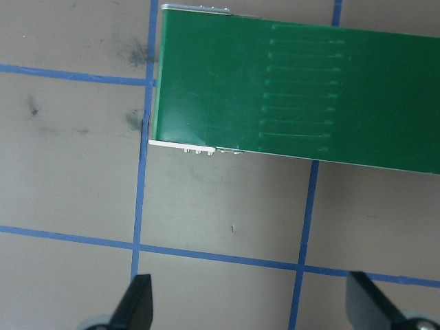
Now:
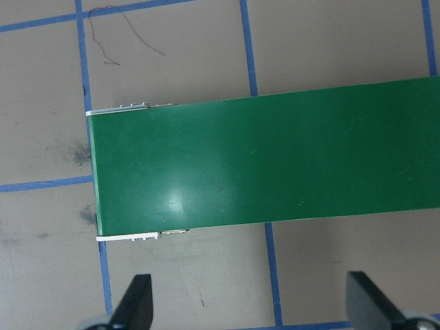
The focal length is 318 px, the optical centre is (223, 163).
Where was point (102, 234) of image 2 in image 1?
[155, 137]
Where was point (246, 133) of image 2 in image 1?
[328, 64]
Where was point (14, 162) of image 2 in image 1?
[64, 48]
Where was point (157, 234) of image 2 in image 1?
[212, 149]
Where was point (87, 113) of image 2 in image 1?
[162, 7]
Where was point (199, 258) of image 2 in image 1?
[239, 185]
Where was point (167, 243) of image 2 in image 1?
[210, 164]
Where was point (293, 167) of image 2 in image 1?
[366, 111]
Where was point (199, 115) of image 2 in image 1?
[283, 34]
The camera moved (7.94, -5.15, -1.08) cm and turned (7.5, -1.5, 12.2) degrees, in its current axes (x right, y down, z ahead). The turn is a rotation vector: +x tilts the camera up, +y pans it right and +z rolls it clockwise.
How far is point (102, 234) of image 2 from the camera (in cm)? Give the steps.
Same point in image 1: (155, 137)
Lens distortion: small
Without the rotation = (155, 137) rotated by (-7.5, 1.5, -12.2) degrees = (164, 192)
Shift in x = 164 - 102 = 62 px
Pixels from centre = 164 - 223 = -59 px
Depth = (focal length * move right - pixels from centre * move ahead) / shift = (318 * 7.94 - (-59) * (-1.08)) / 62 = (2524.92 - 63.72) / 62 = 2461.2 / 62 = 39.7 cm
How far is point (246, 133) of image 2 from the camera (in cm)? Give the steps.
Same point in image 1: (328, 64)
Lens distortion: small
Without the rotation = (328, 64) rotated by (-7.5, 1.5, -12.2) degrees = (315, 87)
Shift in x = 315 - 246 = 69 px
Pixels from centre = 315 - 223 = 92 px
Depth = (focal length * move right - pixels from centre * move ahead) / shift = (318 * 7.94 - 92 * (-1.08)) / 69 = (2524.92 - (-99.36)) / 69 = 2624.28 / 69 = 38.0 cm
